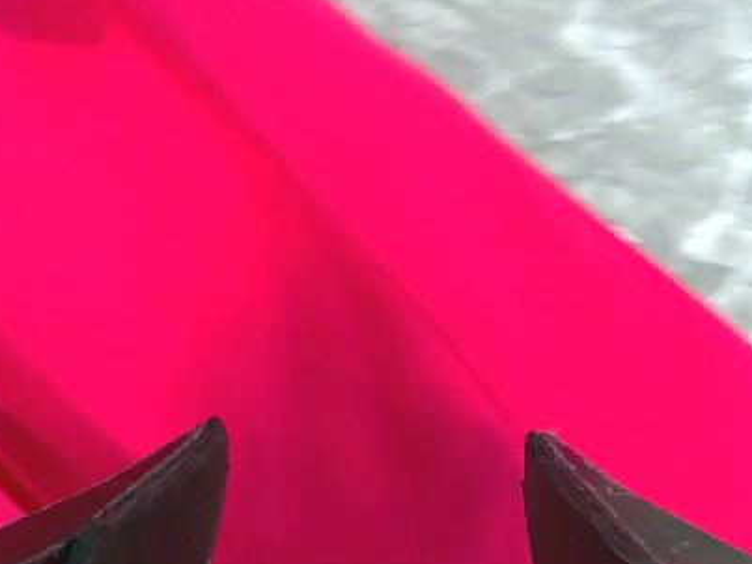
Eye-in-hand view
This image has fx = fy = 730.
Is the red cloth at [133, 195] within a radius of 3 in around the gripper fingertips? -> No.
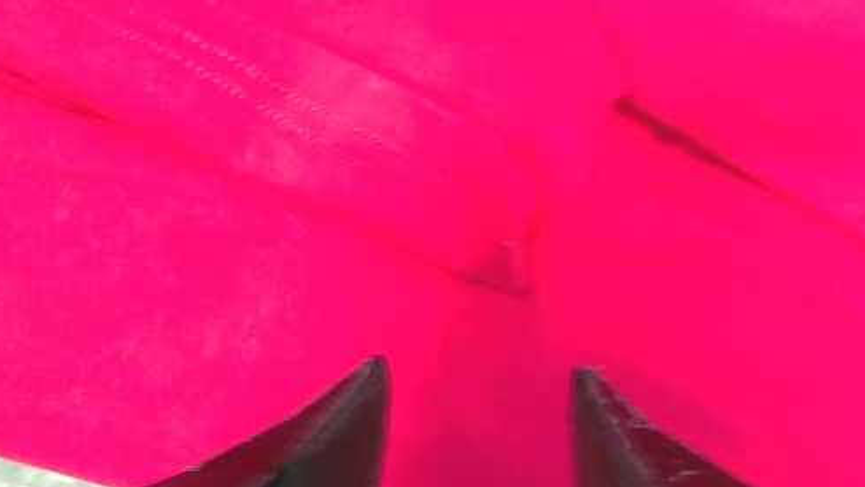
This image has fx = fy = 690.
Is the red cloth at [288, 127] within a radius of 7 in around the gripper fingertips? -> Yes.
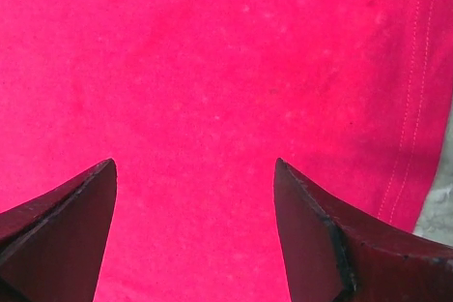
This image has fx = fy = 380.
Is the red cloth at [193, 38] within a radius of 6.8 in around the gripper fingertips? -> Yes.
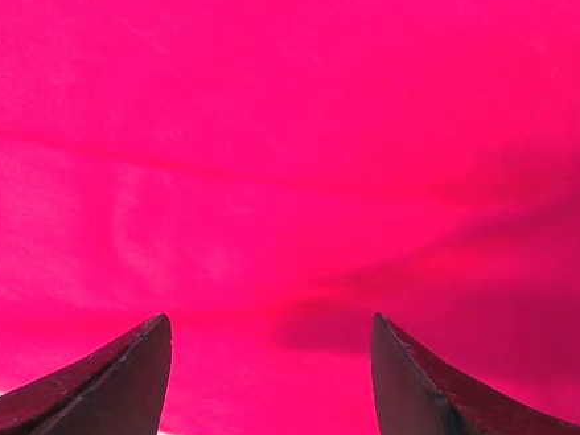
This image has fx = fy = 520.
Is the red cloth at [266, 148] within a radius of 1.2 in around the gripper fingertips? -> No.
